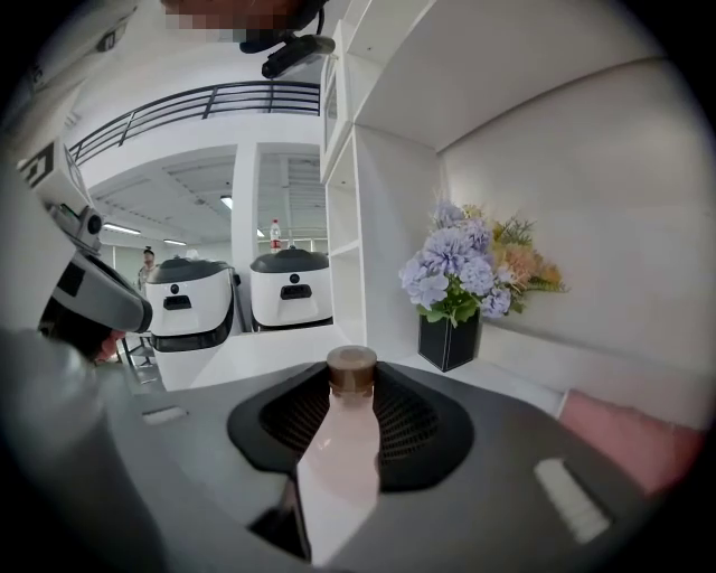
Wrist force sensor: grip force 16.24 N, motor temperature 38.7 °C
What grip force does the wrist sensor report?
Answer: The wrist sensor reports a grip force of 16.24 N.
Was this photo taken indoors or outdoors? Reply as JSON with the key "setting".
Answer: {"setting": "indoors"}
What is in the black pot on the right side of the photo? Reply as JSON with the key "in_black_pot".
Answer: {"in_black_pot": "flowers"}
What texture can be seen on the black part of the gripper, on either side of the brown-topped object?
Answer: Rows of small holes or ridges
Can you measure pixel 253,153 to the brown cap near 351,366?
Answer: They're about 2090 mm apart.
